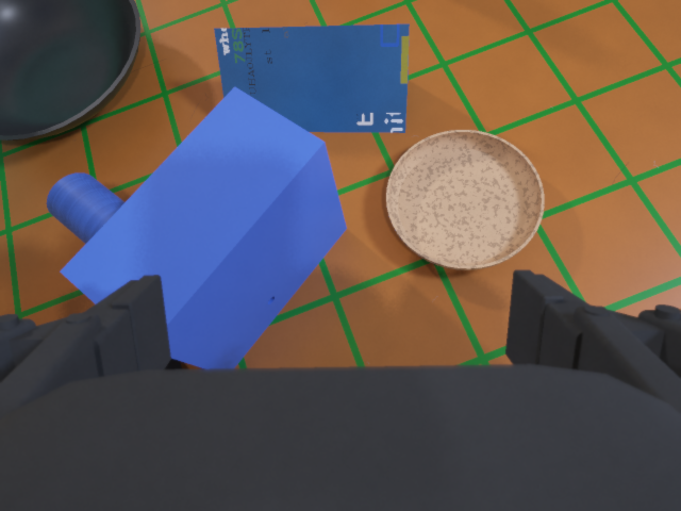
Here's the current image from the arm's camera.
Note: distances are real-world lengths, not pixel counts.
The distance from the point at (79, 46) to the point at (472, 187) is 28 cm.
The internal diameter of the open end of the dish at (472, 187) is 8 cm.
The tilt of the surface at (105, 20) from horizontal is 37°.
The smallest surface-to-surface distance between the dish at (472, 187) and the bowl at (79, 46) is 17 cm.
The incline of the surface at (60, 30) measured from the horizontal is 26°.
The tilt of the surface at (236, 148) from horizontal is 0°.
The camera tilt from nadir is 21°.
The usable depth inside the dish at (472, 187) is 1 cm.
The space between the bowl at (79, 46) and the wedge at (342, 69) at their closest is 5 cm.
